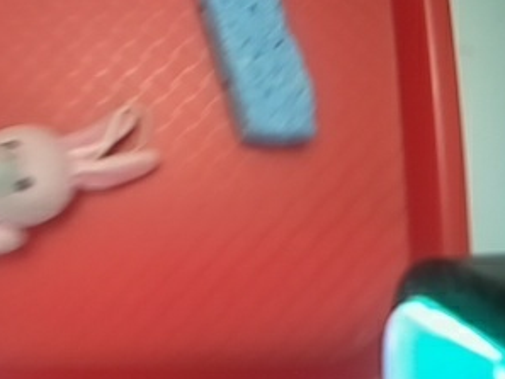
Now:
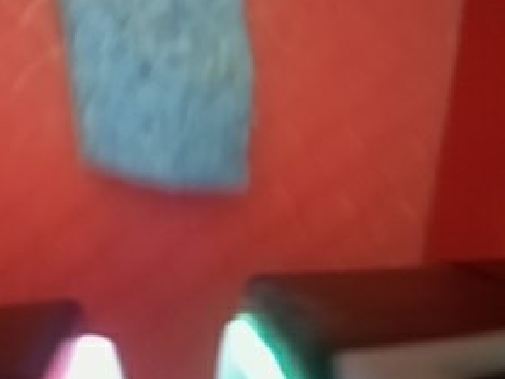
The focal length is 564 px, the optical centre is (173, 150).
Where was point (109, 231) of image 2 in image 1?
[255, 172]
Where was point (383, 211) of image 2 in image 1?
[380, 144]
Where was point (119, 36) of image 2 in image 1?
[257, 80]
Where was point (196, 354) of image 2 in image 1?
[305, 226]
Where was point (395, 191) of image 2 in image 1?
[384, 134]
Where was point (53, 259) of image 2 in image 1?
[232, 188]
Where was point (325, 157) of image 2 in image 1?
[348, 123]
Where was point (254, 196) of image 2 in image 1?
[318, 146]
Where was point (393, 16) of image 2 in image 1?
[366, 55]
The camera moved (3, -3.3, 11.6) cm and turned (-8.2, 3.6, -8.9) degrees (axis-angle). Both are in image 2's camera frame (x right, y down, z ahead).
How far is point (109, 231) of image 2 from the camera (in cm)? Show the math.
Match in image 1: (255, 172)
Lens distortion: small
Without the rotation = (255, 172) rotated by (8.2, -3.6, 8.9) degrees = (221, 101)
Disparity in y = 101 - 231 = -130 px
Pixels from centre = 101 - 150 = -49 px
Depth = (focal length × move down - pixels from centre × move ahead) / disparity = (564 × (-3.3) - (-49) × 11.6) / (-130) = (-1861.2 - (-568.4)) / (-130) = -1292.8 / (-130) = 9.9 cm
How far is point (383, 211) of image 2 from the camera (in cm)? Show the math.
Match in image 1: (380, 144)
Lens distortion: small
Without the rotation = (380, 144) rotated by (8.2, -3.6, 8.9) degrees = (347, 93)
Disparity in y = 93 - 211 = -118 px
Pixels from centre = 93 - 150 = -57 px
Depth = (focal length × move down - pixels from centre × move ahead) / disparity = (564 × (-3.3) - (-57) × 11.6) / (-118) = (-1861.2 - (-661.2)) / (-118) = -1200 / (-118) = 10.2 cm
